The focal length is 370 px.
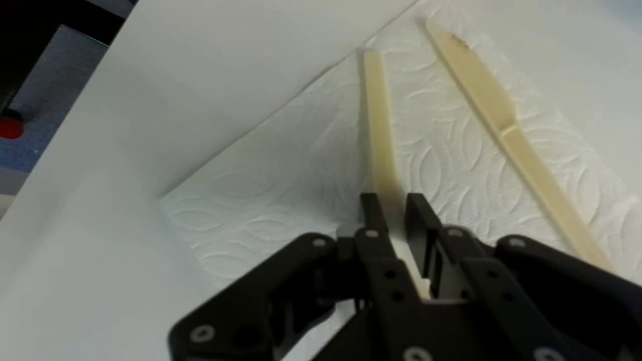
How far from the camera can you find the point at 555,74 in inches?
7.24

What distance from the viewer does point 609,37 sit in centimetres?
18.5

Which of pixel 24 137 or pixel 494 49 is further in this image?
pixel 24 137

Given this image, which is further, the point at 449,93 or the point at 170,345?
the point at 449,93

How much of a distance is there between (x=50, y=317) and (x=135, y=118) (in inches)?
4.15

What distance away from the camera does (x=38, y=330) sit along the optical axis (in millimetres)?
178

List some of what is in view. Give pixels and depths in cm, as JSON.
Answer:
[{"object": "flat white napkin", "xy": [271, 170], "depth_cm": 18.3}, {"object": "cream knife", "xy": [531, 165], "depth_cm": 17.6}, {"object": "white spoon", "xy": [380, 116], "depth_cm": 18.2}]

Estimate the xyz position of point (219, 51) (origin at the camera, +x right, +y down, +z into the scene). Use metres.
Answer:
(-0.055, -0.069, 0.194)

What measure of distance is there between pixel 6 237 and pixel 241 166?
12.4 cm

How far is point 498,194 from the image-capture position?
17.6 cm

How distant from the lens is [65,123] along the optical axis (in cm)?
19.3

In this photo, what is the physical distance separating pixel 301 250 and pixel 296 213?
0.064 meters

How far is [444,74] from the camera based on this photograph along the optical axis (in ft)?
0.610

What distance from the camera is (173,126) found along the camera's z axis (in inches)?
7.45

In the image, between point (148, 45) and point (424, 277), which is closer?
point (424, 277)

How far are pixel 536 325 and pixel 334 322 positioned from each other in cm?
6.2

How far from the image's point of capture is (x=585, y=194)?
0.175 m

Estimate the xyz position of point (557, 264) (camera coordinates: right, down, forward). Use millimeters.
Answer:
(69, 24, 109)
